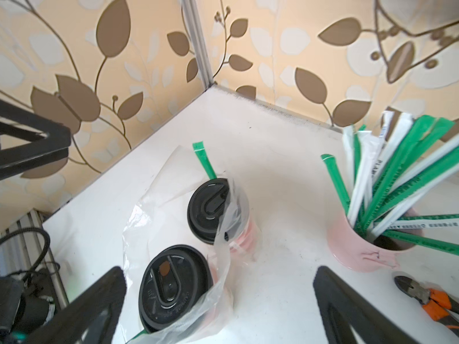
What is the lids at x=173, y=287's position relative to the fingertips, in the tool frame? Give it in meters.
Left by 0.050 m, then down by 0.118 m, then forward by 0.073 m.
